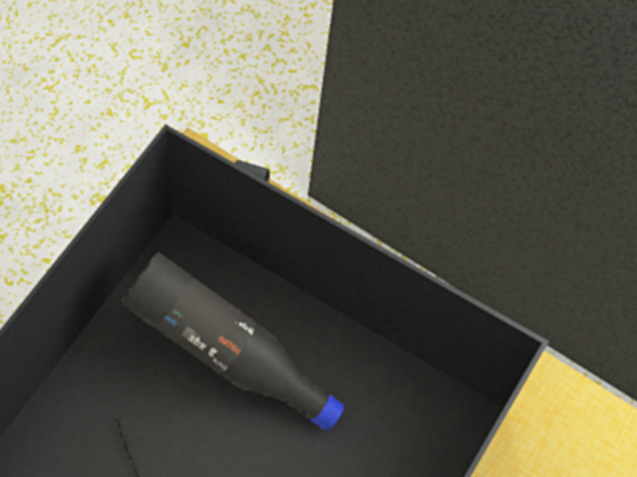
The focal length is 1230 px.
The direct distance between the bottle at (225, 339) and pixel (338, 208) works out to 88 cm.
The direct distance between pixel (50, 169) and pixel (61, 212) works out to 8 cm.
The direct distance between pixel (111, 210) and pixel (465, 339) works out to 35 cm.
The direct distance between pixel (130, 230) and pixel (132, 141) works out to 88 cm.
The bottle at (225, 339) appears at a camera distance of 113 cm.
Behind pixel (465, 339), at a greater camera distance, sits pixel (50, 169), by 88 cm.
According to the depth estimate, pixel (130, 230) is 119 cm from the camera.
